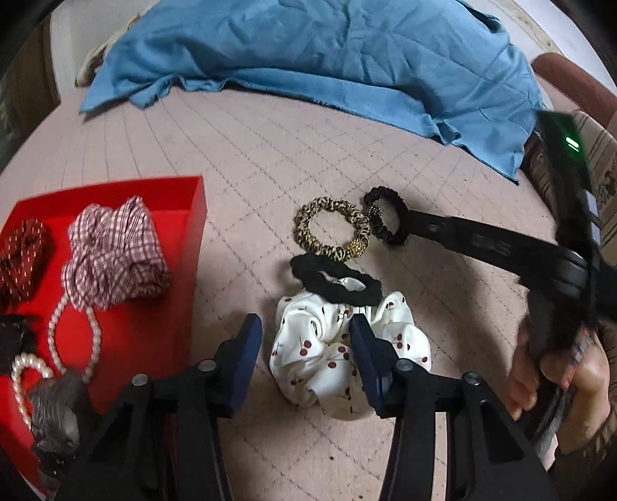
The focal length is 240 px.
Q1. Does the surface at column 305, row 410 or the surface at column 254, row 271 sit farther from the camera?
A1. I'd go with the surface at column 254, row 271.

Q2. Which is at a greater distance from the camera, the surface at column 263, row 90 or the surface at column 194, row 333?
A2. I'd go with the surface at column 263, row 90.

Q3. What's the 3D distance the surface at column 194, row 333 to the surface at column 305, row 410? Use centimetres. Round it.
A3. Close to 8 cm.

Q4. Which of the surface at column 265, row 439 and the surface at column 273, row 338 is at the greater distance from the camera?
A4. That's the surface at column 273, row 338.

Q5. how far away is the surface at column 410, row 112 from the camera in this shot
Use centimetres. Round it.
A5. Around 35 cm.

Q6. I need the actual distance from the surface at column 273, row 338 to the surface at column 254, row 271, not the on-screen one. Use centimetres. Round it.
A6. Around 5 cm.

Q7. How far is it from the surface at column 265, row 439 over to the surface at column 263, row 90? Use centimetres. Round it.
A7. Looks like 43 cm.

